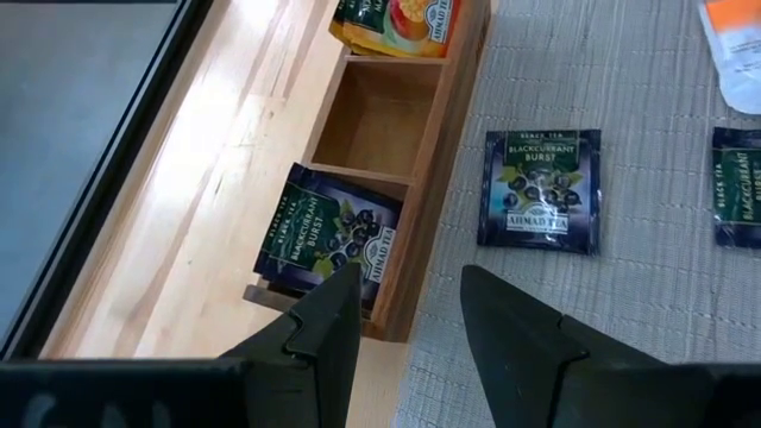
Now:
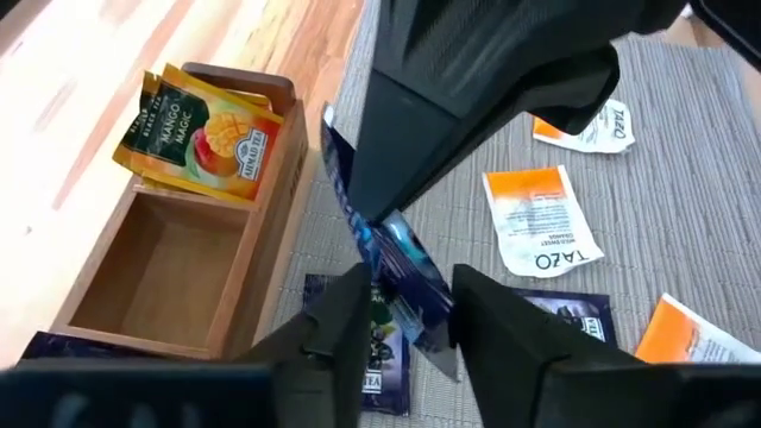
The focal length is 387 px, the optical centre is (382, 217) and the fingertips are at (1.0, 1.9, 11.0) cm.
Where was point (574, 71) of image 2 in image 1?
out of view
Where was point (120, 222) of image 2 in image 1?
[337, 87]
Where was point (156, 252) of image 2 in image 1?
[362, 122]
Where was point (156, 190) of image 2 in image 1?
[362, 58]
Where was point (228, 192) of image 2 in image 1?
[421, 55]
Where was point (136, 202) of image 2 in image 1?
[347, 70]
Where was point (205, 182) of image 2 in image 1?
[400, 47]
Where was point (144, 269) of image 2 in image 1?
[354, 135]
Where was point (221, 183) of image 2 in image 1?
[414, 47]
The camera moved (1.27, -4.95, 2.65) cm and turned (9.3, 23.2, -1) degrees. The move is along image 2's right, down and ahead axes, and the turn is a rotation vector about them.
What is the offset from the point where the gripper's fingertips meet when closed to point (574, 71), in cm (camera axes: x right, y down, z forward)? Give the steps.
Match in image 1: out of view, so can't triangulate
Depth ≈ 10.9 cm
Right of the camera = (x − centre x) × depth / focal length = (574 − 382) × 10.9 / 387 = 5.4 cm
Down from the camera = (y − centre y) × depth / focal length = (71 − 217) × 10.9 / 387 = -4.1 cm
Offset = (right, down, depth) − fingertips = (5.4, -4.1, 10.9) − (1.0, 1.9, 11.0) = (4.4, -6.0, -0.1) cm
Is that point where the fingertips would close? no
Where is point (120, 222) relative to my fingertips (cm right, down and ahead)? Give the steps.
Match in image 1: (337, 87)
Lens distortion: small
With the camera's turn undone = (337, 87) rotated by (-9.3, -23.2, 1) degrees = (168, 139)
Shift in y = 139 − 222 = -83 px
Pixels from centre = 139 − 217 = -78 px
Depth = (focal length × move down − pixels from centre × move ahead) / shift = (387 × (-4.95) − (-78) × 2.65) / (-83) = (-1915.65 − (-206.7)) / (-83) = -1708.95 / (-83) = 20.6 cm
Right of the camera ≈ -14.1 cm
Down from the camera ≈ 0.3 cm
Offset = (right, down, depth) − fingertips = (-14.1, 0.3, 20.6) − (1.0, 1.9, 11.0) = (-15.1, -1.6, 9.6) cm
Is that point where the fingertips would close? no
